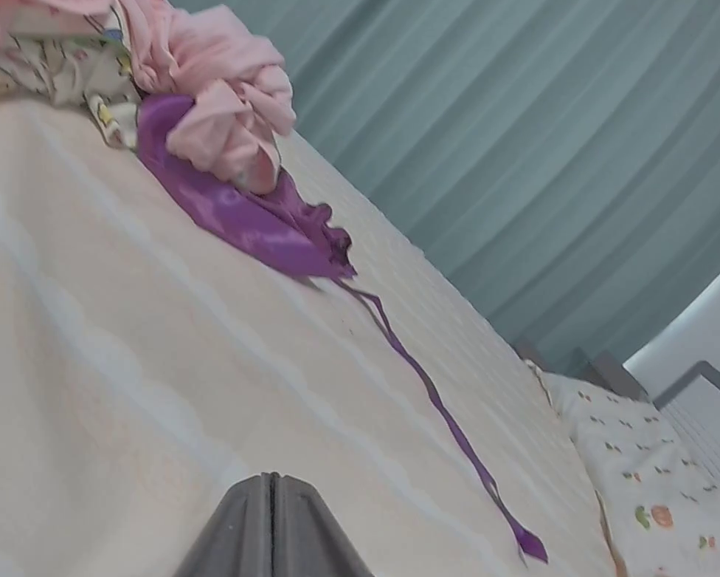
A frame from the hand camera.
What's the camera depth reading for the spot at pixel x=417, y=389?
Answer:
32.4 cm
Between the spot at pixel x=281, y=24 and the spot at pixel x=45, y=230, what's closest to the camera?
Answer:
the spot at pixel x=45, y=230
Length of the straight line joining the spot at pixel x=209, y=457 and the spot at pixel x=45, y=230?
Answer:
11.9 cm
